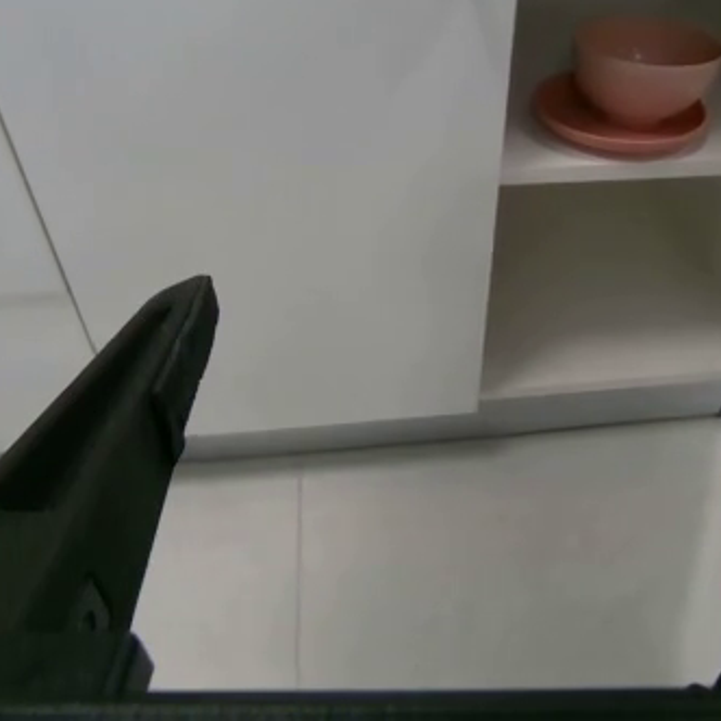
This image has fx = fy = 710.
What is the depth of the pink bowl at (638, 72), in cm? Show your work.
True span ≈ 12.9 cm
Edge pixels: (576, 72), (717, 72)
Span in the image = 717 - 576 = 141 px
Depth = focal length · true span / span in the image = 710 · 12.9 / 141 = 65.0 cm
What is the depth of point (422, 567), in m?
0.789
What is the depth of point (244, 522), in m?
0.819
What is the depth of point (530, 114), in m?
0.727
